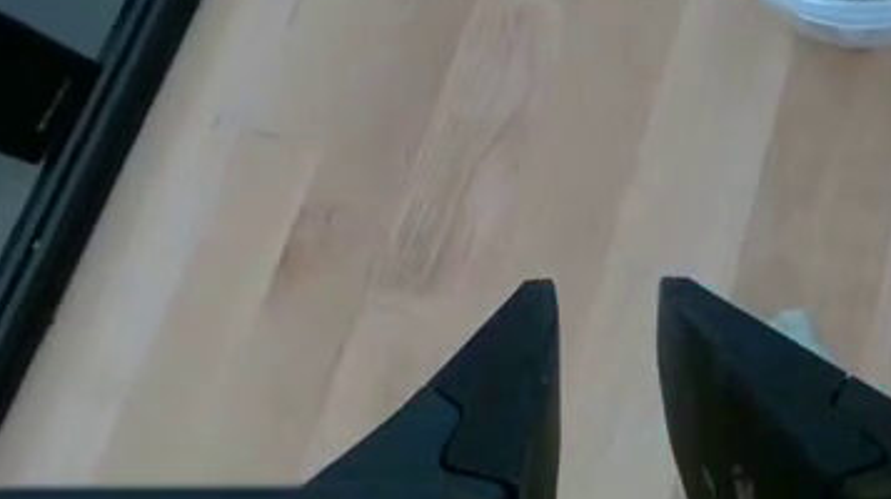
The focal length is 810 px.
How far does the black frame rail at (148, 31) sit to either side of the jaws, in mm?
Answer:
203 to the left
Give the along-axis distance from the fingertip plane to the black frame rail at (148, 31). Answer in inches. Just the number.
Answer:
12.2
